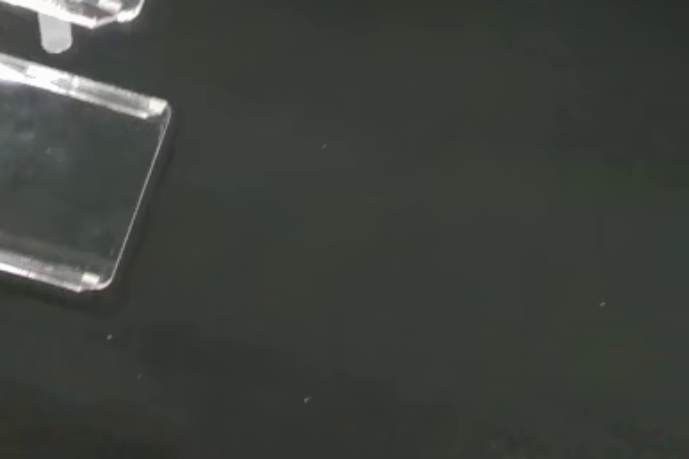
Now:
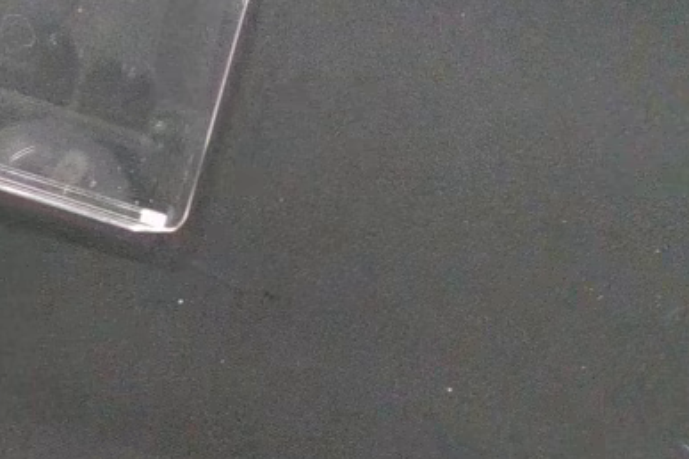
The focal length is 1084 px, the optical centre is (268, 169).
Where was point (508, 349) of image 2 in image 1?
[351, 369]
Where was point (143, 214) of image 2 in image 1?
[83, 279]
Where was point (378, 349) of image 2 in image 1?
[252, 368]
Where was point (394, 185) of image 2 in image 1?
[267, 257]
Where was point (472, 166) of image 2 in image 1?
[327, 243]
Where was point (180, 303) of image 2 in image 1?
[109, 336]
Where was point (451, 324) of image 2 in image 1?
[308, 352]
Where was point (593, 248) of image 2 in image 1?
[419, 299]
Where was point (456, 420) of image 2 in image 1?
[310, 418]
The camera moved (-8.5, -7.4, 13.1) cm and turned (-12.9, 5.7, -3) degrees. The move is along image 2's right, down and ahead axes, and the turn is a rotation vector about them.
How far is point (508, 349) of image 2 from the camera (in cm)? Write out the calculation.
Match in image 1: (351, 369)
Lens distortion: small
Corrected for the turn = (351, 369) rotated by (12.9, -5.7, 3) degrees = (238, 124)
Parallax in x = 238 - 508 = -270 px
Pixels from centre = 238 - 268 = -30 px
Depth = (focal length * move right - pixels from centre * move ahead) / parallax = (1084 * (-8.5) - (-30) * 13.1) / (-270) = (-9214 - (-393)) / (-270) = -8821 / (-270) = 32.7 cm
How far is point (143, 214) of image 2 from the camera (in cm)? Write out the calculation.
Match in image 1: (83, 279)
Lens distortion: small
Corrected for the turn = (83, 279) rotated by (12.9, -5.7, 3) degrees = (-31, 20)
Parallax in y = 20 - 214 = -194 px
Pixels from centre = 20 - 169 = -149 px
Depth = (focal length * move down - pixels from centre * move ahead) / parallax = (1084 * (-7.4) - (-149) * 13.1) / (-194) = (-8021.6 - (-1951.9)) / (-194) = -6069.7 / (-194) = 31.3 cm
